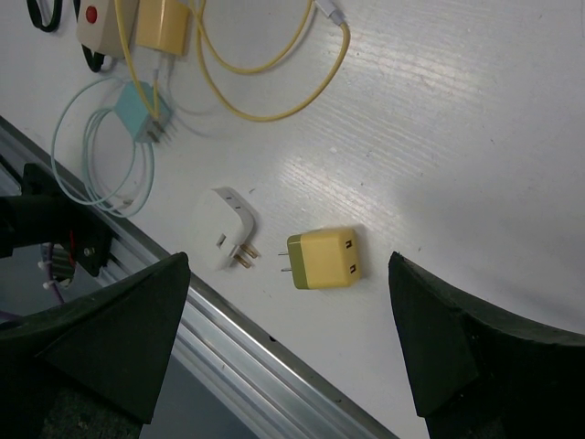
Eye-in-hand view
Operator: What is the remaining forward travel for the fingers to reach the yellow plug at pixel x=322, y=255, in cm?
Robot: 6.0 cm
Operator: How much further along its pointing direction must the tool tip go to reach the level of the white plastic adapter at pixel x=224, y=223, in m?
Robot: 0.113 m
